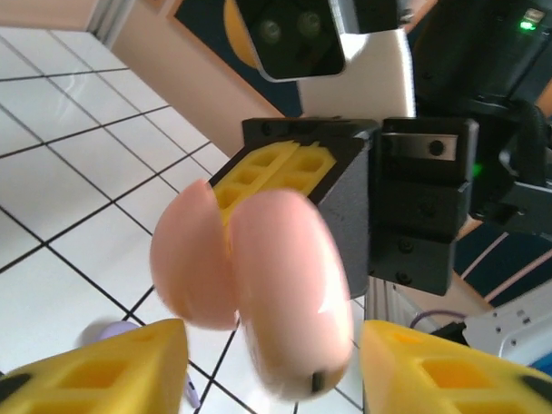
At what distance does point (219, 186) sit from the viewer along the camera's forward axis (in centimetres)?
13.0

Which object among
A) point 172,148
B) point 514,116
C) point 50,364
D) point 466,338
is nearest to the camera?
point 50,364

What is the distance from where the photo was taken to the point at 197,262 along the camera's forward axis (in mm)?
80

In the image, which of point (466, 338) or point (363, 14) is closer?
point (363, 14)

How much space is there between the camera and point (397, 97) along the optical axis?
143mm

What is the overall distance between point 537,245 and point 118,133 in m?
0.751

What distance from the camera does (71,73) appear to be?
1.711ft

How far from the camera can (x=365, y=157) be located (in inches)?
4.79

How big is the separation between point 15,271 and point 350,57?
0.307 metres

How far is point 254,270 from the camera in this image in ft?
0.236

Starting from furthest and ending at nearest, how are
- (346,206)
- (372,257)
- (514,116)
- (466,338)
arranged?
(466,338), (514,116), (372,257), (346,206)

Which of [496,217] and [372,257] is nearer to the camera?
[372,257]

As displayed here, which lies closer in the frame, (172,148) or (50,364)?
(50,364)

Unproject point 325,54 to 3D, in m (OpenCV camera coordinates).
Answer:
(0.018, -0.056, 0.132)

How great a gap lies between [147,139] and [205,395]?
371 millimetres

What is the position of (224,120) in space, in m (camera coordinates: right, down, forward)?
(-0.104, -0.175, 0.724)

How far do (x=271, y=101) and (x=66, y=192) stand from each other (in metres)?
0.426

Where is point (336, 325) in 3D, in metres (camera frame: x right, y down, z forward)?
(0.012, 0.023, 0.071)

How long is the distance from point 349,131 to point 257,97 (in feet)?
1.951

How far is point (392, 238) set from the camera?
147 millimetres

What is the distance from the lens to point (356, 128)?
0.433 feet

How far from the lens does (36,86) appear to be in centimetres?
45.3

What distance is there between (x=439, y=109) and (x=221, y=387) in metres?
0.306
